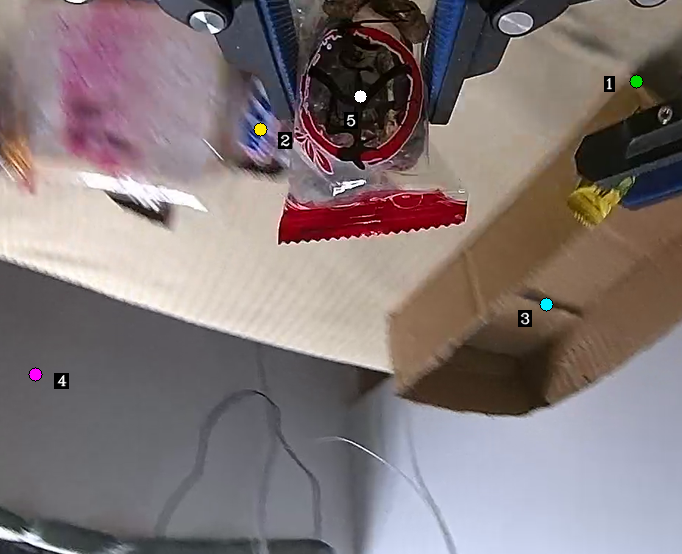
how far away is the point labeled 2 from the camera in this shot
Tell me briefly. 19.7 cm, roughly.
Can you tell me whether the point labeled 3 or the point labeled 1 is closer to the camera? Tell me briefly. the point labeled 1
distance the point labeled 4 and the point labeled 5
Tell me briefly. Roughly 62.5 cm in a straight line.
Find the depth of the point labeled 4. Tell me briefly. Looks like 51.4 cm.
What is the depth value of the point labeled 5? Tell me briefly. Approximately 9.6 cm.
